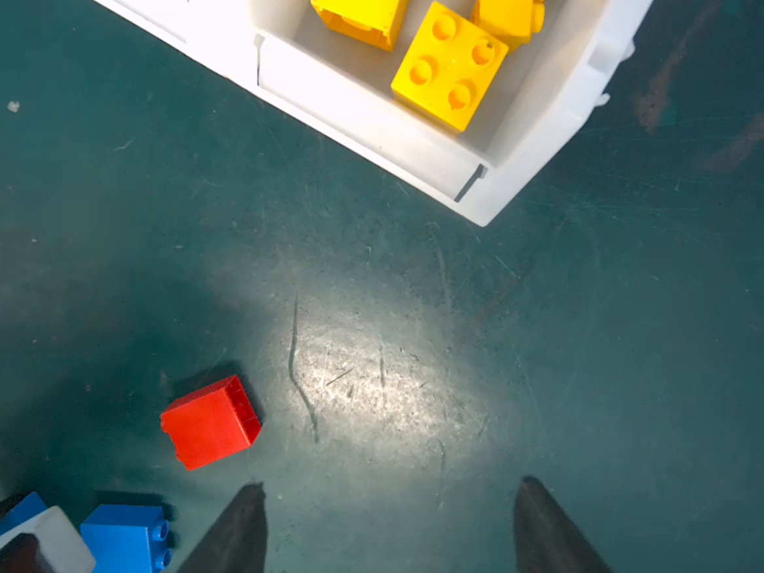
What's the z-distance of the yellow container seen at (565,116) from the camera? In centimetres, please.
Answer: approx. 12.9 centimetres
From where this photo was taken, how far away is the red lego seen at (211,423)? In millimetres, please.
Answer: approx. 223 millimetres
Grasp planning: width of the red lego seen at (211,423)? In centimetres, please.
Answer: approx. 4.4 centimetres
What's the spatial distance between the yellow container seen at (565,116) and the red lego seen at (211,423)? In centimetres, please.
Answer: approx. 20.2 centimetres
